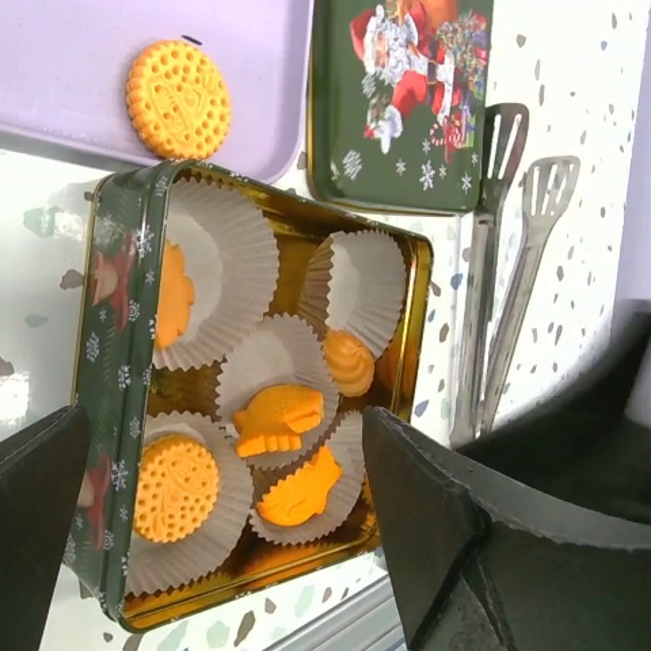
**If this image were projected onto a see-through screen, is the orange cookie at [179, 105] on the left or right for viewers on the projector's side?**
left

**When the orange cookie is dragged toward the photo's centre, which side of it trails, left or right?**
left

